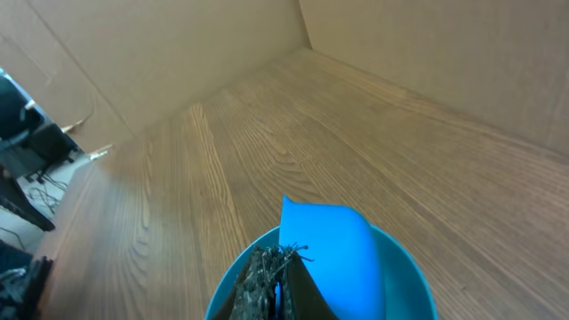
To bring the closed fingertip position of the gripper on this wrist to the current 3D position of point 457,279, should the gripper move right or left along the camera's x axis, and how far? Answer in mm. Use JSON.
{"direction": "right", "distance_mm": 167}

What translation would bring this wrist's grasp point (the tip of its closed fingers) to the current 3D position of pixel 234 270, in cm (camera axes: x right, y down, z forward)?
(-4.2, 6.3, 15.8)

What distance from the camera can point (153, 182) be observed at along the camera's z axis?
24.87 inches

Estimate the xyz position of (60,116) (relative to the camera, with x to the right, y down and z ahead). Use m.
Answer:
(-0.653, -0.124, 0.844)

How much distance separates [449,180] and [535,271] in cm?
12.8

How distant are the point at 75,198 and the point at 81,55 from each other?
15.08 inches

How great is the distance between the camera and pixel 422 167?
0.388 meters

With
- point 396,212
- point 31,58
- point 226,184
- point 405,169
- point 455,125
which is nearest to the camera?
point 396,212

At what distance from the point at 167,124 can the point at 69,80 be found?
28.1 cm

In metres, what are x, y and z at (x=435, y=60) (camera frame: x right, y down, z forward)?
(0.232, -0.149, 0.435)

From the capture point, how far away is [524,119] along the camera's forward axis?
350 millimetres

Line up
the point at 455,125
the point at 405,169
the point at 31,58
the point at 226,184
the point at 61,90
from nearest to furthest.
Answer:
1. the point at 405,169
2. the point at 455,125
3. the point at 226,184
4. the point at 31,58
5. the point at 61,90

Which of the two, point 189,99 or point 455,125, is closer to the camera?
point 455,125

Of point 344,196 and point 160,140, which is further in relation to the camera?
point 160,140

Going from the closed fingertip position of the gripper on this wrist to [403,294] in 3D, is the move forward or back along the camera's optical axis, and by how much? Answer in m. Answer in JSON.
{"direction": "forward", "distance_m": 0.128}

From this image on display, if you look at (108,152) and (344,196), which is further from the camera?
(108,152)

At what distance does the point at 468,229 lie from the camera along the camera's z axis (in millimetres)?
303

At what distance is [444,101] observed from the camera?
461mm

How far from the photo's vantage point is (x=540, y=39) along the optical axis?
292 mm

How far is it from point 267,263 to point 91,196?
0.778m

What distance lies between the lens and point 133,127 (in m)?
0.907

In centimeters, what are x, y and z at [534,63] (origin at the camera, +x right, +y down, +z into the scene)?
(27.2, -10.3, 30.8)

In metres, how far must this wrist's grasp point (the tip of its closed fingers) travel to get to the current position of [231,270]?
0.174

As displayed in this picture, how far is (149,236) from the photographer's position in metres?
0.494

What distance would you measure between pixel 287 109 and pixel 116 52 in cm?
52.1

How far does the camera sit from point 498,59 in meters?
0.342

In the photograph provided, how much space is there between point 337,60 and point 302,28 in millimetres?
211
